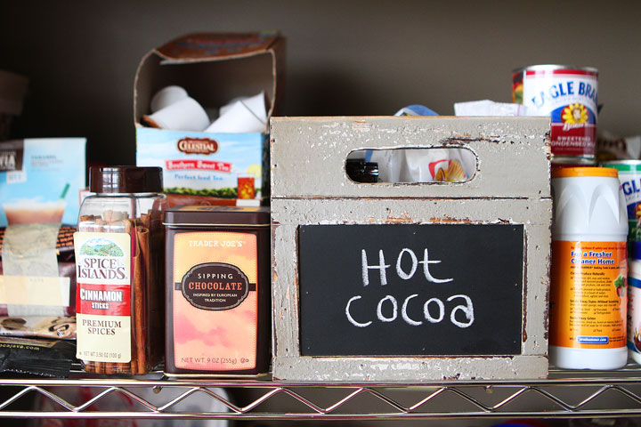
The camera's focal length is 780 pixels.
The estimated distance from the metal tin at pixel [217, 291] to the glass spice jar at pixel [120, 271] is 0.082 m.
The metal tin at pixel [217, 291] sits 0.639 m from the camera.
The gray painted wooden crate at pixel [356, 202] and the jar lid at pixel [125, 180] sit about 0.193 m from each other.
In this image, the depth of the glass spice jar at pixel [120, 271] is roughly 0.644 m.
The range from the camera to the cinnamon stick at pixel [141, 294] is 0.653 m.
